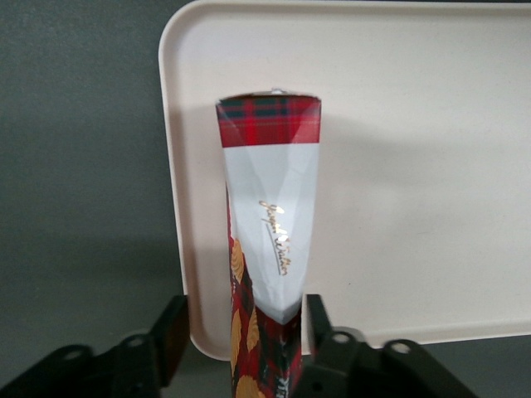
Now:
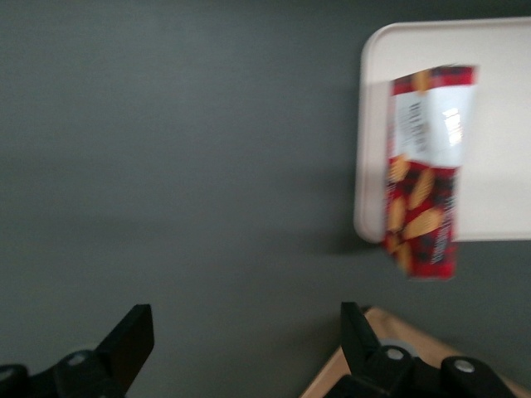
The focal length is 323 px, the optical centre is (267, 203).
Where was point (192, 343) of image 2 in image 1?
out of view
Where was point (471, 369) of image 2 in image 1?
on the gripper
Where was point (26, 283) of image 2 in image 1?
out of view
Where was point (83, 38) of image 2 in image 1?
out of view
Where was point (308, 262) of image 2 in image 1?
hidden
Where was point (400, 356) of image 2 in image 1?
on the gripper
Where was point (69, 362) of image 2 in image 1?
on the gripper
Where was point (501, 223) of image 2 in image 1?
[416, 317]
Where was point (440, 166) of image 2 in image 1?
[261, 308]
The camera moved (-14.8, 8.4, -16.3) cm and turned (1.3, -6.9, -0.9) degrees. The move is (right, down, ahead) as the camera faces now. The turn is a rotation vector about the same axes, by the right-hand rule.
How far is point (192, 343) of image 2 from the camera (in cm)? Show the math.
Match in image 1: out of view, so can't triangulate
Depth ≈ 50.2 cm
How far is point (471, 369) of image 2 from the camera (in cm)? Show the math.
Match in image 1: it moves with the camera, so can't triangulate
Depth ≈ 9.2 cm
